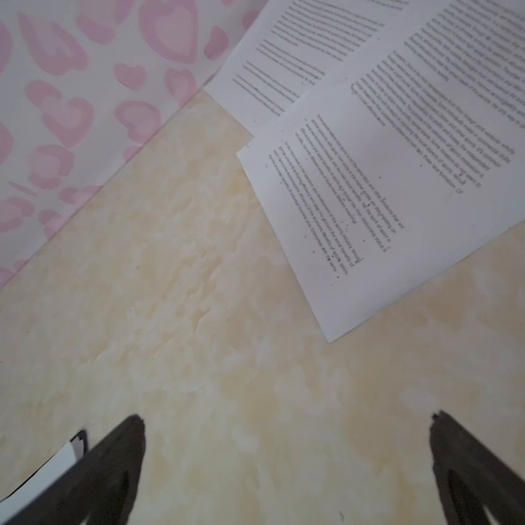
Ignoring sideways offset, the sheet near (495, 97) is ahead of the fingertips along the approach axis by 17.8 centimeters.
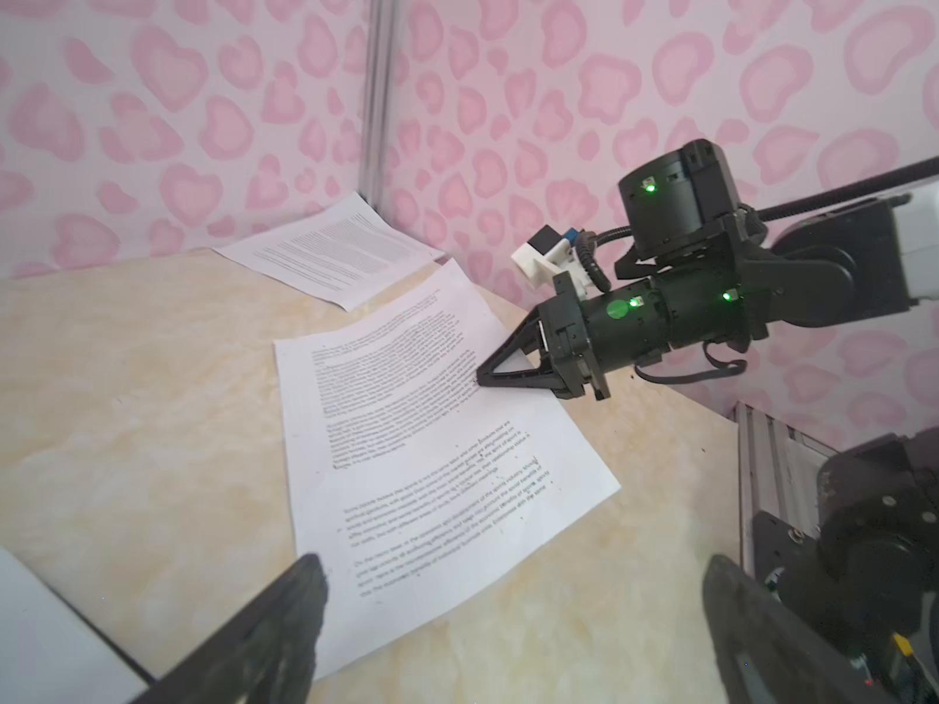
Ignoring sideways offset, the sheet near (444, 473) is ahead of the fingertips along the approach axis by 19.9 centimeters.
